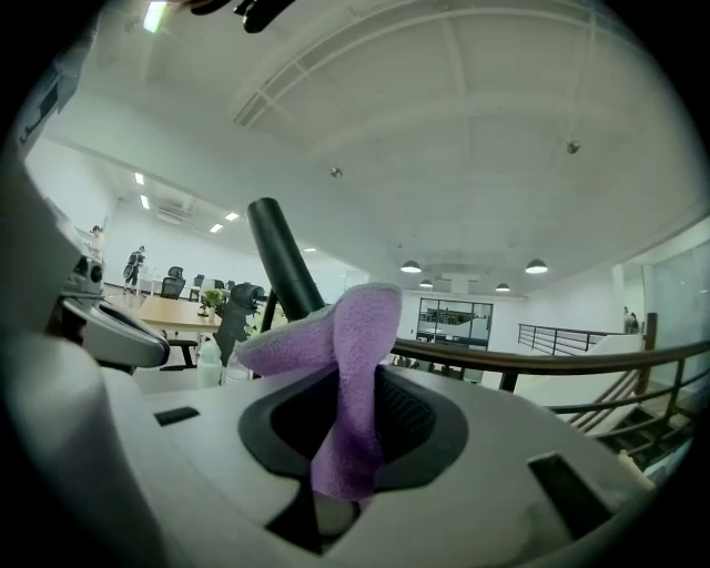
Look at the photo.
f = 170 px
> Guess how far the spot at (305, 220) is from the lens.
approx. 2.98 meters
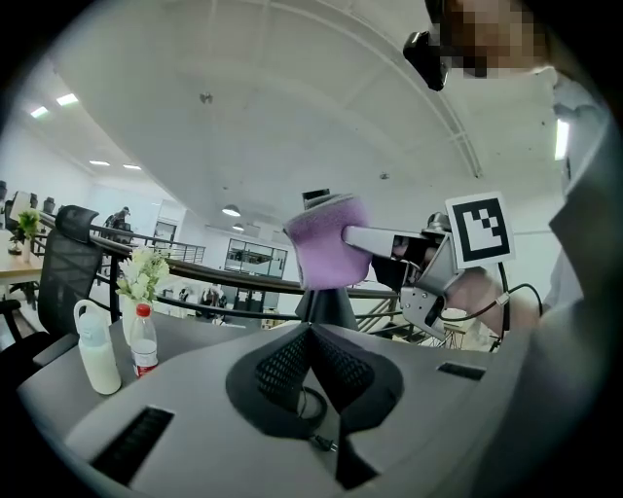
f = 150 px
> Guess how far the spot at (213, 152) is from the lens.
approx. 2.55 meters
